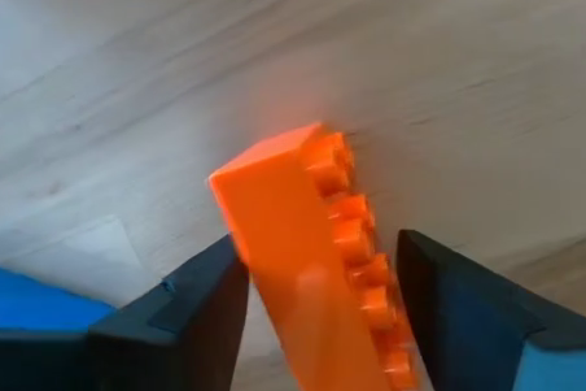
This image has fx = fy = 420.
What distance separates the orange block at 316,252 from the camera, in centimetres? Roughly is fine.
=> 8
